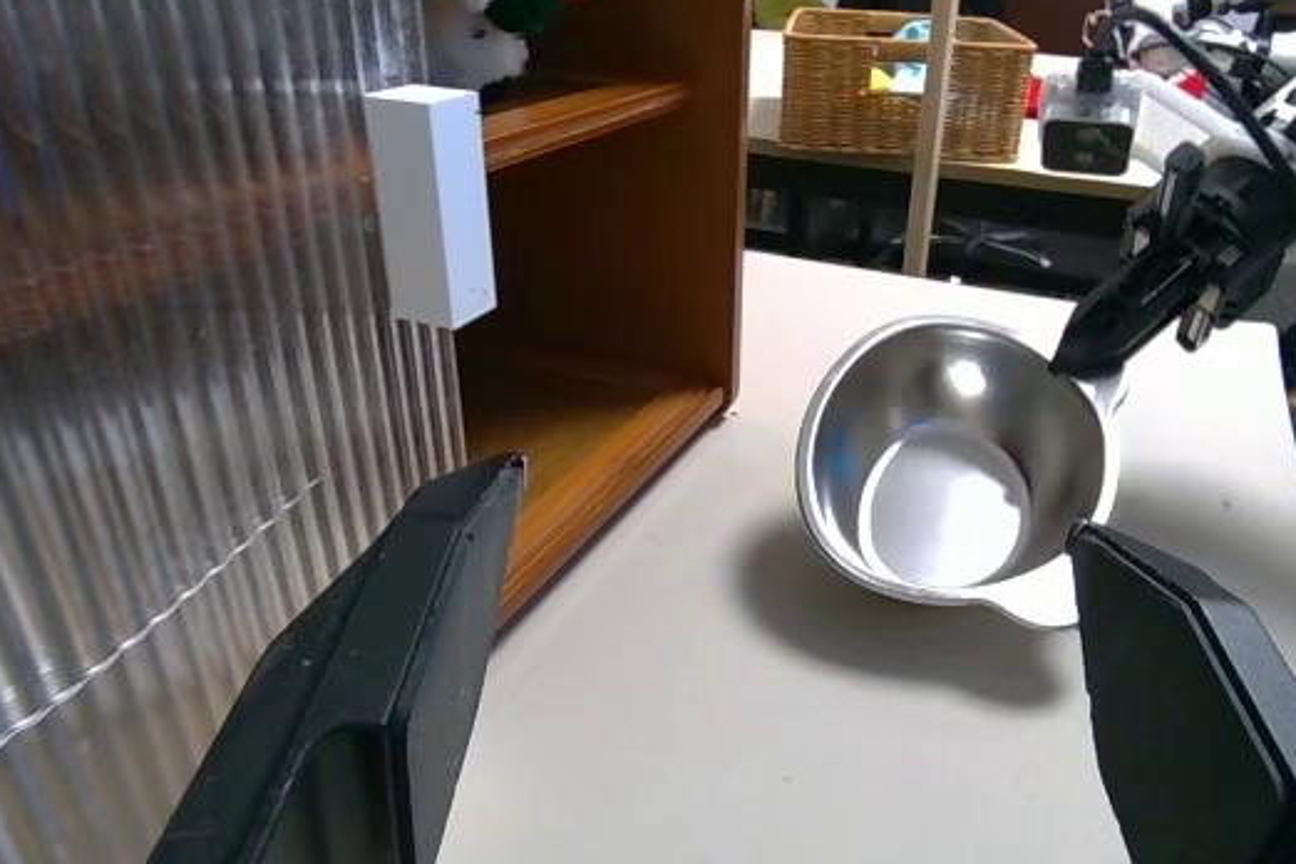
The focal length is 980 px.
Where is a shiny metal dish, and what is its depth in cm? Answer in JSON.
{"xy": [954, 460], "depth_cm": 40.8}
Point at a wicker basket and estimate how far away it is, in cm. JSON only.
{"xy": [832, 112], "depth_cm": 97.8}
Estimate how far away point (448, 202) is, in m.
0.225
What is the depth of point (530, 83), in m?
0.384
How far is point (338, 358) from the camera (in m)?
0.233
